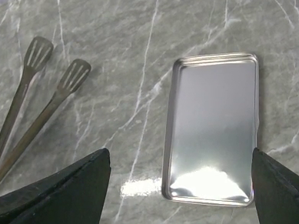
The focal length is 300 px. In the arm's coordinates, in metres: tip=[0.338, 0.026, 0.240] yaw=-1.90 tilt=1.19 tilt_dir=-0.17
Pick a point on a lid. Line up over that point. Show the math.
Lid: pixel (214, 129)
Going straight down, the gripper lands at: (257, 187)
Offset right in the picture ≈ -0.051 m
Offset up in the picture ≈ 0.075 m
Picture right, in the arm's axes = (cos(yaw), sin(yaw)) = (cos(-1.90), sin(-1.90)) = (-0.323, -0.946)
Picture up, in the arm's axes = (-sin(yaw), cos(yaw)) = (0.946, -0.323)
Move = offset right · picture right + offset up · picture up = -0.051 · (-0.323, -0.946) + 0.075 · (0.946, -0.323) = (0.087, 0.024) m
Goal = tip + move = (0.338, 0.026) + (0.087, 0.024) = (0.425, 0.050) m
Distance to move = √(0.087² + 0.024²) = 0.090 m
Lined up before the move (within 0.02 m)? 0.090 ≥ 0.02, so no
